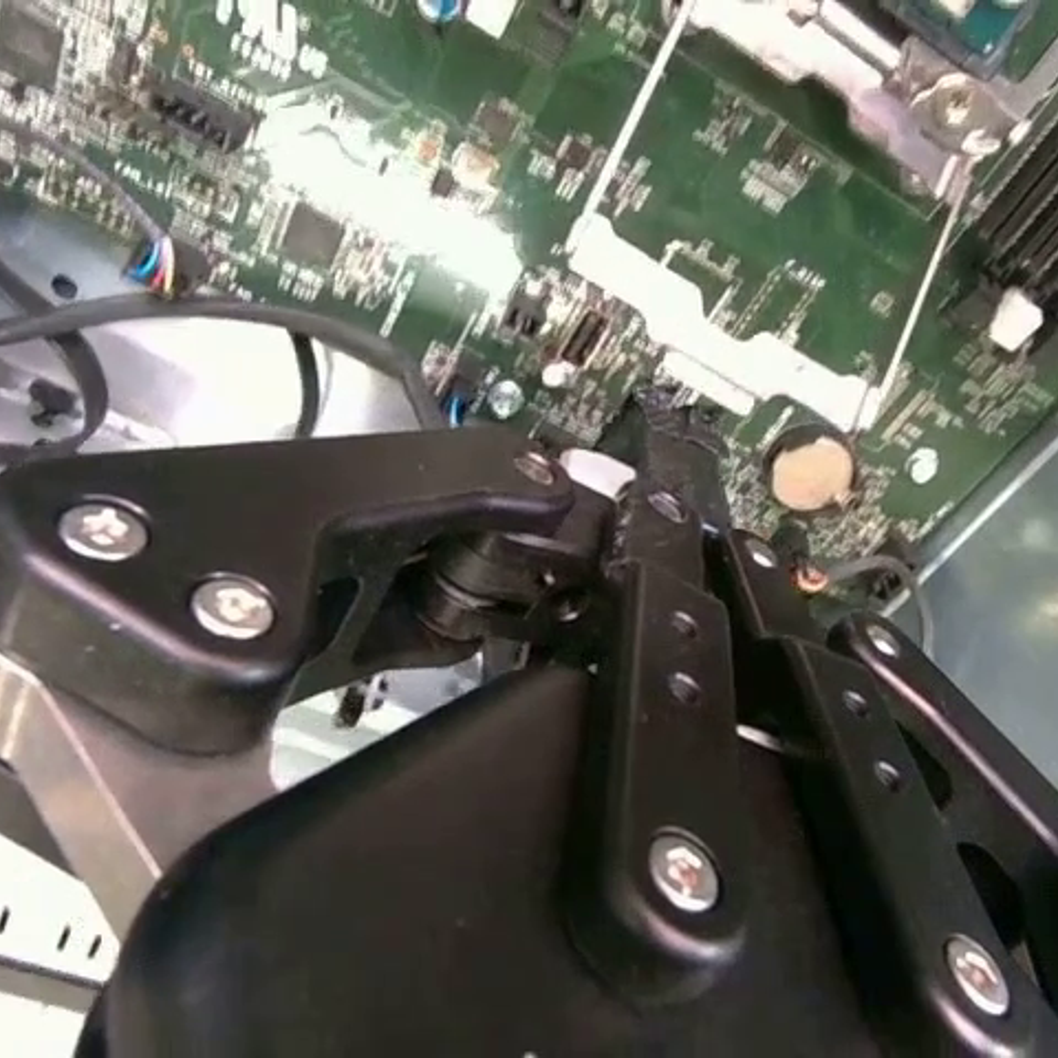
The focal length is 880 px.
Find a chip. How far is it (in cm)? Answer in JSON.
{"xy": [311, 241], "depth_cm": 18.2}
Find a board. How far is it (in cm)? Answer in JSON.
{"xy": [404, 188], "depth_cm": 17.6}
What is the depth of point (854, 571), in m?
0.213
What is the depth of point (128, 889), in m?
0.061
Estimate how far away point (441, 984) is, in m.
0.055
